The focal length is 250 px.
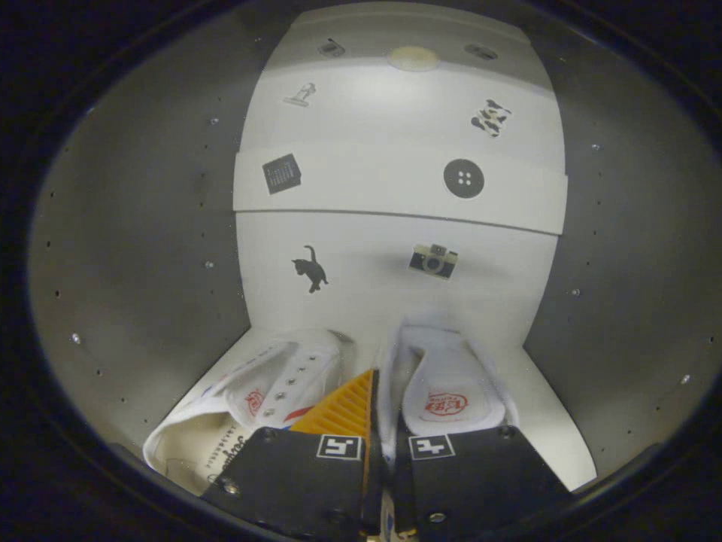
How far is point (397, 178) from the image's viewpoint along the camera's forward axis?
0.21 metres

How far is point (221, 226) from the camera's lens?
0.725 ft

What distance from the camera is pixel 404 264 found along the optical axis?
24.0cm

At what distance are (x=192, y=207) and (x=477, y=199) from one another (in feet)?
0.87

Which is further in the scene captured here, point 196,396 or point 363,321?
point 363,321

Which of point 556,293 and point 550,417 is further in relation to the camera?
point 556,293

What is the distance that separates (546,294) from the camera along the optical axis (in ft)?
0.73

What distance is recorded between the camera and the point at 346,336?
273 mm

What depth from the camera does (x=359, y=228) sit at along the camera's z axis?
234 millimetres

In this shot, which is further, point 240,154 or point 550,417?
point 240,154

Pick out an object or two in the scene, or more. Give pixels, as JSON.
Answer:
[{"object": "shoe cabinet", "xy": [119, 248]}]

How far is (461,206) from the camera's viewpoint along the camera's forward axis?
0.21 metres

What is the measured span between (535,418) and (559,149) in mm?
321

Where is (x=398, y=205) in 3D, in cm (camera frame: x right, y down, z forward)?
(3.4, -7.1, 22.2)

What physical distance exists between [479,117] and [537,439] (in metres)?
0.35

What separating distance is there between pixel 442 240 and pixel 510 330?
0.15 meters

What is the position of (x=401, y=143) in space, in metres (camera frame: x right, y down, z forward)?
(0.036, -0.140, 0.203)

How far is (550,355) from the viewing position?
19.1 cm
